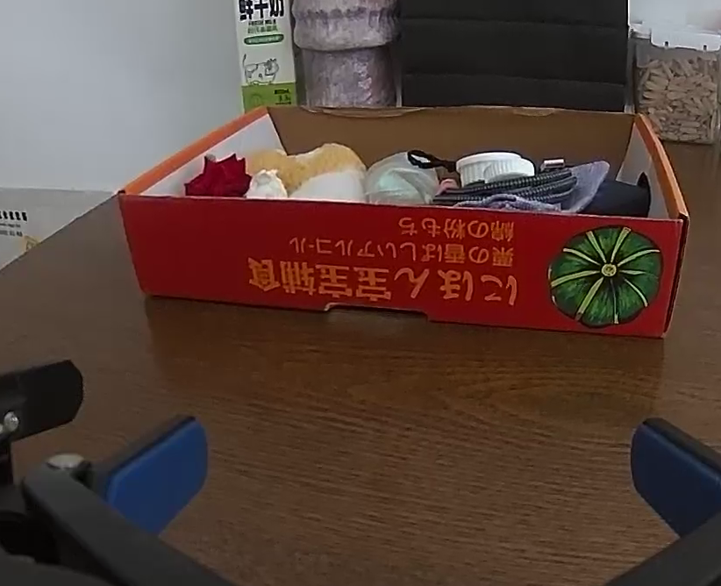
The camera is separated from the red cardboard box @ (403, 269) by 34.7 cm.
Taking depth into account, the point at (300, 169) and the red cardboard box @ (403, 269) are 14.5 cm apart.
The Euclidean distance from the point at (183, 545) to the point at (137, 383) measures 11.9 cm.
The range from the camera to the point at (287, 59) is 78.0 cm.
